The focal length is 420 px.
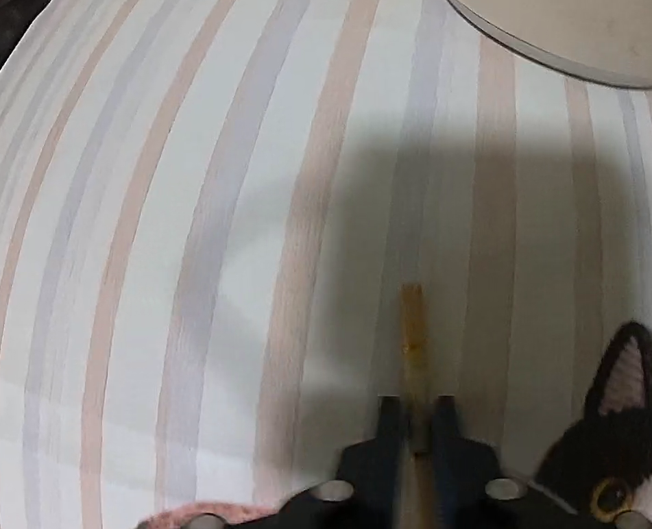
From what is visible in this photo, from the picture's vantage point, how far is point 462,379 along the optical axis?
115mm

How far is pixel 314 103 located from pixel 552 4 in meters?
0.096

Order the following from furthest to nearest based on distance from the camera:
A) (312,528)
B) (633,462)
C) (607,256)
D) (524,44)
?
(524,44) > (607,256) > (633,462) > (312,528)

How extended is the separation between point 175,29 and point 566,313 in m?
0.219

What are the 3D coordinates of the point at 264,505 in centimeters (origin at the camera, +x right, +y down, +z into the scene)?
(-2.2, 7.3, 11.4)

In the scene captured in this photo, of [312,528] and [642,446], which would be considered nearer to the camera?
[312,528]

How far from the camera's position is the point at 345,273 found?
0.427 ft

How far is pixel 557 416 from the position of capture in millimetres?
106

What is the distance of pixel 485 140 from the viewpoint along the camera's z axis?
13.6 centimetres

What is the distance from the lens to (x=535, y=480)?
0.101m

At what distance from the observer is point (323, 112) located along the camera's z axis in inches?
5.88

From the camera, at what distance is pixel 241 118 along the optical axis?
0.155 metres

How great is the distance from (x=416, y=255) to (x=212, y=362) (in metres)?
0.073

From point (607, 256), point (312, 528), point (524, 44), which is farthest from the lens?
point (524, 44)

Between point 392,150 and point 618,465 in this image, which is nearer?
point 618,465

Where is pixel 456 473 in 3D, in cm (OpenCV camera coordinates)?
(2.7, 4.5, 7.8)

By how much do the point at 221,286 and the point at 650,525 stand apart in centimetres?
13.5

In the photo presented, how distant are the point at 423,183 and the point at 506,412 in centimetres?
7.8

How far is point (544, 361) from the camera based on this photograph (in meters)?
0.112

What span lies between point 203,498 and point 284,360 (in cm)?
5.5

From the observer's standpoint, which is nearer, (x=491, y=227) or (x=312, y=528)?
(x=312, y=528)

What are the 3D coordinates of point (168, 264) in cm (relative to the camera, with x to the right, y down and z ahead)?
(-5.6, -0.1, 14.2)

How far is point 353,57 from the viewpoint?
0.511 ft
